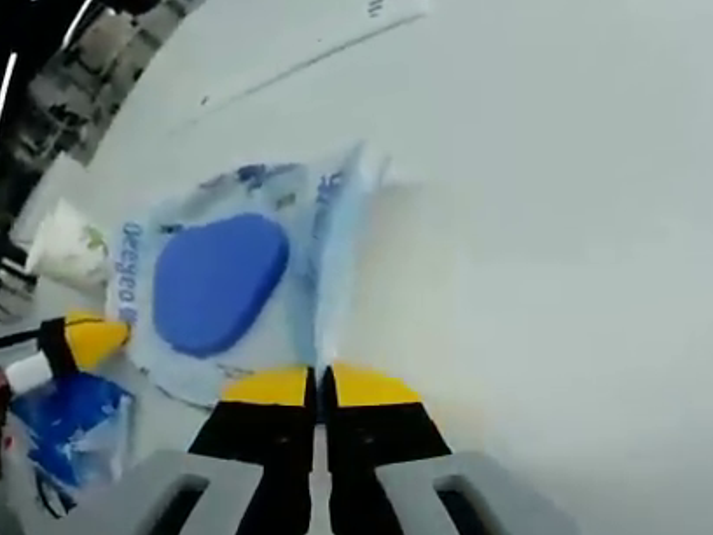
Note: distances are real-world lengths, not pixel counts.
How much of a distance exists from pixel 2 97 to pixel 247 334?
5729 millimetres

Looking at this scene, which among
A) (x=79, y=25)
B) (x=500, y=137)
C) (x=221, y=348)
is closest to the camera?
(x=500, y=137)

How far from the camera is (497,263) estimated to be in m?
0.114

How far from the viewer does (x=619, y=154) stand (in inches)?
3.89

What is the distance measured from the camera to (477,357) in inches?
4.21

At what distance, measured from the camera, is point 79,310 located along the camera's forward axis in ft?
1.009

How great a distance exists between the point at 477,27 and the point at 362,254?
0.132 meters

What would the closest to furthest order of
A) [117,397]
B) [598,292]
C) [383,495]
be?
[383,495] → [598,292] → [117,397]

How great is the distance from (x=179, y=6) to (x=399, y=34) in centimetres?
357.0

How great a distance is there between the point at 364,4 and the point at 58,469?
396 mm

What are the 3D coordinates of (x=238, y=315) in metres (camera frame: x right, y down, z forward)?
(-0.051, 0.022, 0.156)

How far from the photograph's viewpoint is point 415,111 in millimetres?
159

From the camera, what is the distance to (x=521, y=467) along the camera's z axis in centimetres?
8.6

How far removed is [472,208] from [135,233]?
8.81 inches

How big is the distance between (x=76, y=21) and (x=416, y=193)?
5470 mm

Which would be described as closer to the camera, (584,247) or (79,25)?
(584,247)

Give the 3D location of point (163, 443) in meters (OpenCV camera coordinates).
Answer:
(-0.098, 0.100, 0.164)

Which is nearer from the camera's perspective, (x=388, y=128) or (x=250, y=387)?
(x=250, y=387)

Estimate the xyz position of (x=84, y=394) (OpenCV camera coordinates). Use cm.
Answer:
(-18.0, 9.8, 19.5)

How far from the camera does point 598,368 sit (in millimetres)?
85

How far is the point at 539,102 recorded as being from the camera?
0.404ft

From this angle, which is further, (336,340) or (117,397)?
(117,397)

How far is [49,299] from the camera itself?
408 millimetres
